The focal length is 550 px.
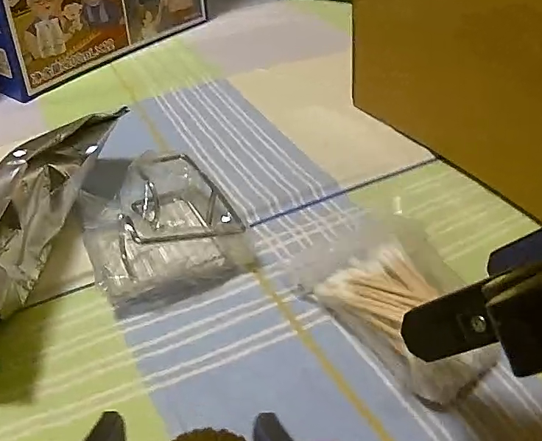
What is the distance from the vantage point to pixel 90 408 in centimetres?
20.5

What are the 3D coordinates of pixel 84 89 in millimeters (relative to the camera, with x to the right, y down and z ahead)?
(-154, -114, 438)

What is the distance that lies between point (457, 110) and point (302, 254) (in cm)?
13.6

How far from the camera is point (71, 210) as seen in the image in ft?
1.001

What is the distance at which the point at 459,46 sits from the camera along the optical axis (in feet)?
0.962

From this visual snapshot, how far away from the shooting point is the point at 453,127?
1.070 feet

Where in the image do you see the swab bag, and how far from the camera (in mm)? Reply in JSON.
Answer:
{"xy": [375, 287], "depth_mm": 241}

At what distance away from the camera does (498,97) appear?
28.4 cm

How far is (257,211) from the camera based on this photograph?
0.999 ft

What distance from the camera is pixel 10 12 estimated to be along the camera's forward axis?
0.383 m

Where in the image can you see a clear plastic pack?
[170, 230]

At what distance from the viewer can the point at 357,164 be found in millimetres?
342

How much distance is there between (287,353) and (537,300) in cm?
13.4

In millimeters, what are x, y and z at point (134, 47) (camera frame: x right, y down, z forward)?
(-125, -167, 495)

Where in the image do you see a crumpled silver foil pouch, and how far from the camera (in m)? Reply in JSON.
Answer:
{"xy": [1, 244], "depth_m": 0.225}

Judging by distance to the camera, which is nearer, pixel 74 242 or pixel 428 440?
pixel 428 440

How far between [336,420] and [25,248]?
166 mm

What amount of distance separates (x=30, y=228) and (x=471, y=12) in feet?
0.850

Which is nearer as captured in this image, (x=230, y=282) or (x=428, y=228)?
(x=230, y=282)

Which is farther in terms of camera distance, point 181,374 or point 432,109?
point 432,109
